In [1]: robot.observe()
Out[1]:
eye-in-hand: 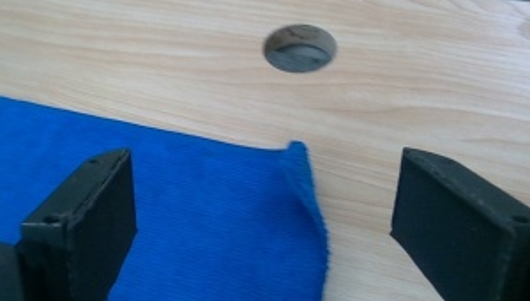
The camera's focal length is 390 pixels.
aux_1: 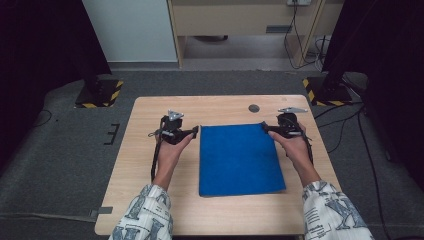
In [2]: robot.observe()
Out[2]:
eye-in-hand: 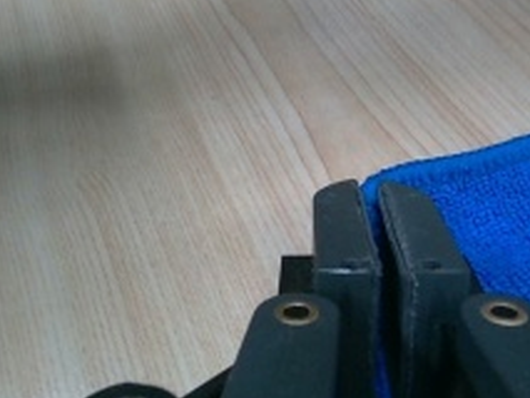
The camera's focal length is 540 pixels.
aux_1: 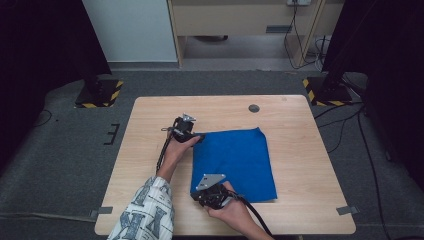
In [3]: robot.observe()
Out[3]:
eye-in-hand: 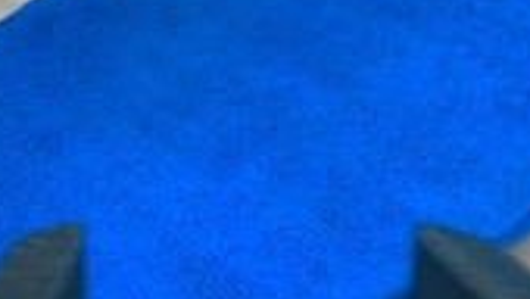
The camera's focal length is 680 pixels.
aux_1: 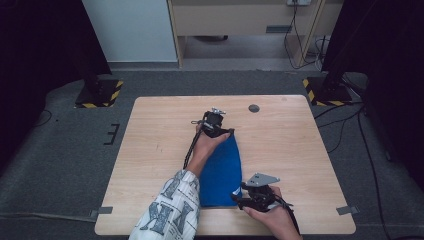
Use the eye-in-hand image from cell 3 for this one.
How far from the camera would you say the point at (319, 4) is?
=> Around 7.8 in
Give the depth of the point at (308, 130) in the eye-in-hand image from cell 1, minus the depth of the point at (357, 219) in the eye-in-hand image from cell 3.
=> 2.8 in
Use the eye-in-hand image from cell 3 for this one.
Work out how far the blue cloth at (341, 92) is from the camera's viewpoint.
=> Around 7.0 in
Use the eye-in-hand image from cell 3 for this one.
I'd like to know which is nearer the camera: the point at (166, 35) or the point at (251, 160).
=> The point at (251, 160)
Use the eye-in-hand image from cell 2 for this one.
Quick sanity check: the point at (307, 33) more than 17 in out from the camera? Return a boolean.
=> False
